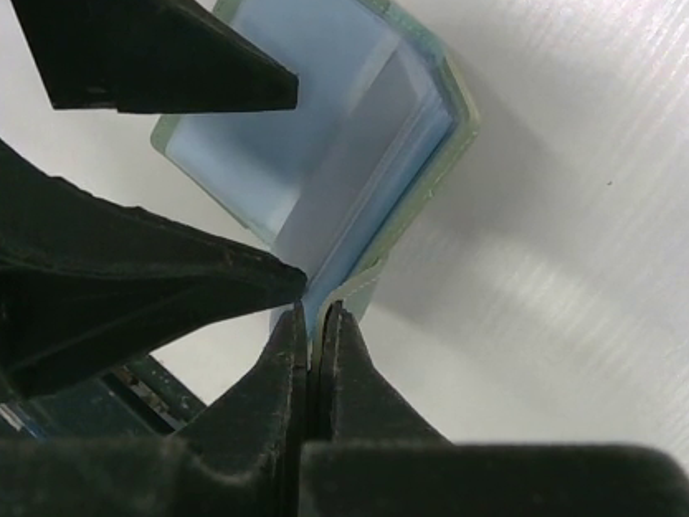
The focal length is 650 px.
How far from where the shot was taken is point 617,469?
33 millimetres

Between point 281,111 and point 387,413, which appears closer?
point 387,413

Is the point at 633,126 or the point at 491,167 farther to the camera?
the point at 491,167

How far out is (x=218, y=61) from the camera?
0.196 metres

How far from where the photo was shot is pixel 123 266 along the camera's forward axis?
0.427 ft

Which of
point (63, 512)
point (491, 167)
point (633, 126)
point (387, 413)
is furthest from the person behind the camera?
point (491, 167)

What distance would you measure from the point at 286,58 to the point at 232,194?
2.32 inches

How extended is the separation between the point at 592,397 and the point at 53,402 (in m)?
0.270

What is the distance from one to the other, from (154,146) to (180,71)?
82 mm

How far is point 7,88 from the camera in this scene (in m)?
0.305

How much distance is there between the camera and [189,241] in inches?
5.81

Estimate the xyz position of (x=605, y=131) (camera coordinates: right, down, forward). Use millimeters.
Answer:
(81, -39, 198)

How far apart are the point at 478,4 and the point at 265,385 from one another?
0.513 ft

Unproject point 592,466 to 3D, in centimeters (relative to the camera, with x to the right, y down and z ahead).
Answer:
(1.3, 1.1, 3.3)

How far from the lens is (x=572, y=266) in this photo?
212 mm

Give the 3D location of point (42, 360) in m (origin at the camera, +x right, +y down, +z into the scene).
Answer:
(-0.073, 0.025, 0.157)

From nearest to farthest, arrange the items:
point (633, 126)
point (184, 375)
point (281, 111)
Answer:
1. point (633, 126)
2. point (281, 111)
3. point (184, 375)

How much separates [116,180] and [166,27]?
123mm

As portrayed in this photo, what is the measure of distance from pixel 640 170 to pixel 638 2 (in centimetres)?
5.0

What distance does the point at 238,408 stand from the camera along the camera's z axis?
0.091m

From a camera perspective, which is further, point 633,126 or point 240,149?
point 240,149

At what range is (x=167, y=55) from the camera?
190 mm

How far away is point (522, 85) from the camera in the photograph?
0.205 meters
